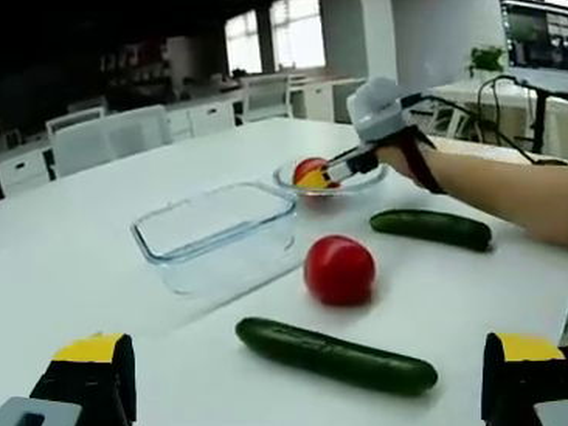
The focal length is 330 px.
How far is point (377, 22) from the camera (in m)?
3.917
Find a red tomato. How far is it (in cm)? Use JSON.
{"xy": [339, 265], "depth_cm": 28.4}
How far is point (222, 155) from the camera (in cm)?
88.2
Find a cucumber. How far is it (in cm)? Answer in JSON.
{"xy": [363, 366], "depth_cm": 19.9}
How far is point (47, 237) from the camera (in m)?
0.472
